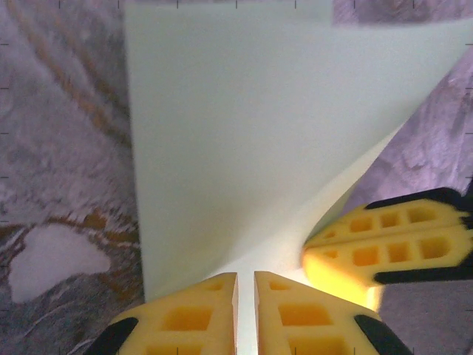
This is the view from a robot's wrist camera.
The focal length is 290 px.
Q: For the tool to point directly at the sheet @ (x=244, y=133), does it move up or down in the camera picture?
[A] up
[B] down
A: A
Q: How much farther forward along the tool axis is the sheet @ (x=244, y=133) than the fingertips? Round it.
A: 3cm
